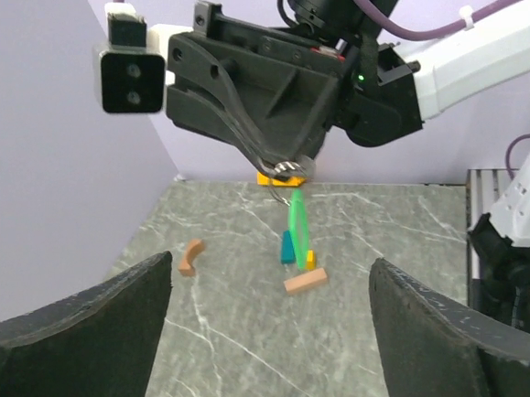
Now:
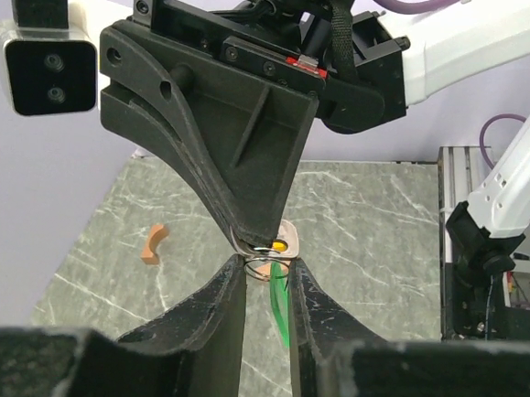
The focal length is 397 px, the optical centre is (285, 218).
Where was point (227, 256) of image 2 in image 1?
[258, 268]
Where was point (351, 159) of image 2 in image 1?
[381, 182]
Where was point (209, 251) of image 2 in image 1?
[241, 265]
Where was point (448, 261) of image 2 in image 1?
[475, 277]
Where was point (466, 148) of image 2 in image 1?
[494, 171]
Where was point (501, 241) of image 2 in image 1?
[524, 251]
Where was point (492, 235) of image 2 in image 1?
[514, 244]
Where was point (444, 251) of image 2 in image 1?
[471, 267]
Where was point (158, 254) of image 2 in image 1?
[195, 267]
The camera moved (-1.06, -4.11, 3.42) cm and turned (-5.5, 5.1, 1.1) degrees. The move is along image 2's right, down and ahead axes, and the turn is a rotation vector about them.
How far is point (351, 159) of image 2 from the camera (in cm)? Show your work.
Match in image 1: (381, 182)
Lens distortion: small
Corrected for the turn = (381, 182) rotated by (5.5, -5.1, -1.1) degrees = (344, 143)
Disparity in y = 143 - 159 = -16 px
Pixels from centre = 143 - 218 = -75 px
Depth = (focal length * move down - pixels from centre * move ahead) / disparity = (397 * (-4.11) - (-75) * 3.42) / (-16) = (-1631.67 - (-256.5)) / (-16) = -1375.17 / (-16) = 85.9 cm
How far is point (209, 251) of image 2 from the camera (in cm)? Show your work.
Match in image 1: (241, 265)
Lens distortion: small
Corrected for the turn = (241, 265) rotated by (5.5, -5.1, -1.1) degrees = (206, 228)
Disparity in y = 228 - 251 = -23 px
Pixels from centre = 228 - 218 = 10 px
Depth = (focal length * move down - pixels from centre * move ahead) / disparity = (397 * (-4.11) - 10 * 3.42) / (-23) = (-1631.67 - 34.2) / (-23) = -1665.87 / (-23) = 72.4 cm
